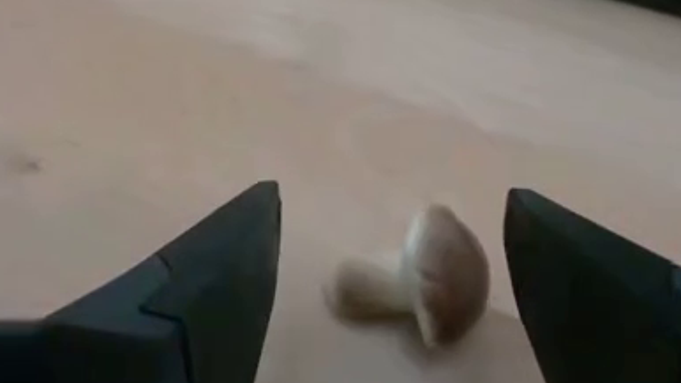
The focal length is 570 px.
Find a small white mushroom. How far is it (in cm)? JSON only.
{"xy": [426, 283], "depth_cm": 12.7}
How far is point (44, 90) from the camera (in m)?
0.174
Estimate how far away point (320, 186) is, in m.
0.153
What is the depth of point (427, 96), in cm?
16.9
